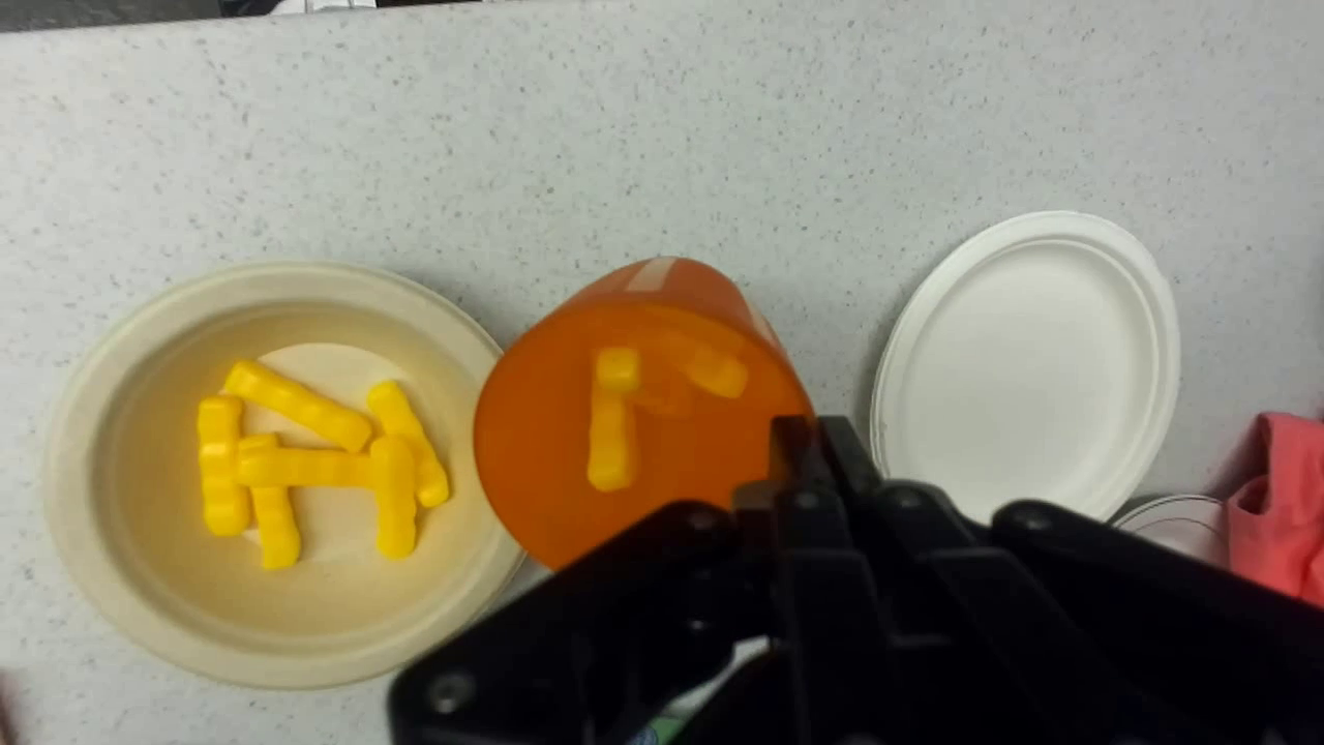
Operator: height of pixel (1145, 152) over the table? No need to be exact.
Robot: About 0 in.
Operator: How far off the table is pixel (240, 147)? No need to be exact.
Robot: About 0 in.
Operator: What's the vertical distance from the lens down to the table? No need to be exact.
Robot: About 12 in.
